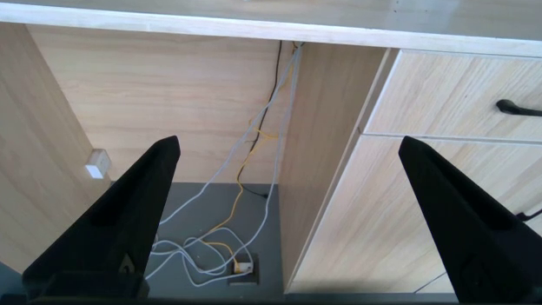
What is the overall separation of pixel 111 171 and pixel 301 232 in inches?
34.20

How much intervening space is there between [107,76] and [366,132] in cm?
80.9

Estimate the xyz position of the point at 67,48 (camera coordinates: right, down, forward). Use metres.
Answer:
(-0.565, -0.289, 0.808)

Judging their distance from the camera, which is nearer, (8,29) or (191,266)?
(8,29)

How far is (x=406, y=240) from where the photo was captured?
0.646 m

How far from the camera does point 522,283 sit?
69 mm

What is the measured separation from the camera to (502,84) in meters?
0.339

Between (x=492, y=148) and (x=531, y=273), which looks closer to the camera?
(x=531, y=273)

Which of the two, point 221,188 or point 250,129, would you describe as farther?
point 221,188

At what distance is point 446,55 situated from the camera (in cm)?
30.8

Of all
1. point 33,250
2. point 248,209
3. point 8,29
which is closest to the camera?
point 8,29

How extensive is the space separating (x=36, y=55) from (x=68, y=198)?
1.449 feet

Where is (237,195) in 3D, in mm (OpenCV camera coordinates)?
(-140, 186, 1226)

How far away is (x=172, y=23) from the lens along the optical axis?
274 millimetres

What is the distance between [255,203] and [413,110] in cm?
91.4

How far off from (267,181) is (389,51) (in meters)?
0.974

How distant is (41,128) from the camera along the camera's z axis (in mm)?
823

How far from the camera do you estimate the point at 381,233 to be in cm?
61.7

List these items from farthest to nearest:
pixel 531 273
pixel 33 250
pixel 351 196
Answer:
pixel 33 250
pixel 351 196
pixel 531 273

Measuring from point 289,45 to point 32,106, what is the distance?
0.718 m

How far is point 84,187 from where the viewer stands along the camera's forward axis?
1.028 metres

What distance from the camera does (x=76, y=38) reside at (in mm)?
789

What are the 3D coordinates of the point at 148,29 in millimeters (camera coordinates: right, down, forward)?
(-116, -117, 277)
